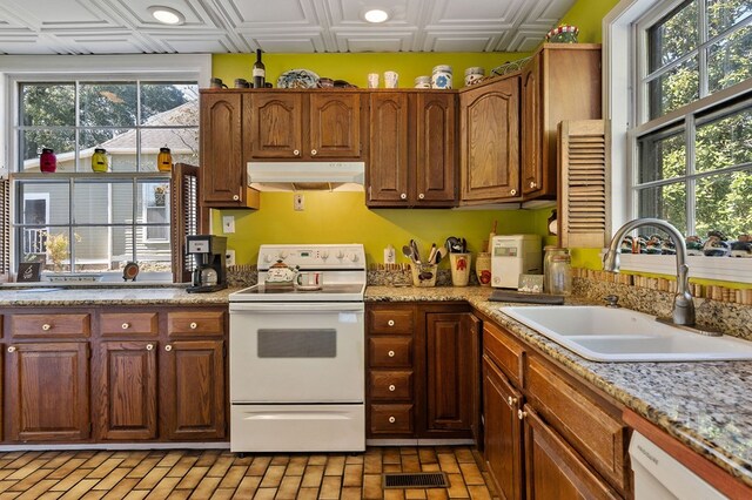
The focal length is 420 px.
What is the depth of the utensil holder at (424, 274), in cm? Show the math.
Edges: (410, 269), (437, 269)
Physical span ≈ 18.3 cm
Span in the image = 437 − 410 = 27 px
Distance from the camera = focal length × physical span / span in the image = 420 × 18.3 / 27 = 284.7 cm
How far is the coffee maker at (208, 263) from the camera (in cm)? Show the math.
Edges: (205, 234), (205, 292)
Physical span ≈ 36.8 cm
Span in the image = 292 − 234 = 58 px
Distance from the camera = focal length × physical span / span in the image = 420 × 36.8 / 58 = 266.5 cm
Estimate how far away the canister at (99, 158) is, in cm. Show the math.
Edges: (99, 147), (99, 172)
Physical span ≈ 18.0 cm
Span in the image = 172 − 147 = 25 px
Distance from the camera = focal length × physical span / span in the image = 420 × 18.0 / 25 = 302.4 cm
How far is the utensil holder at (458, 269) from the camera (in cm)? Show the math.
Edges: (460, 253), (460, 286)
Physical span ≈ 23.0 cm
Span in the image = 286 − 253 = 33 px
Distance from the camera = focal length × physical span / span in the image = 420 × 23.0 / 33 = 292.7 cm
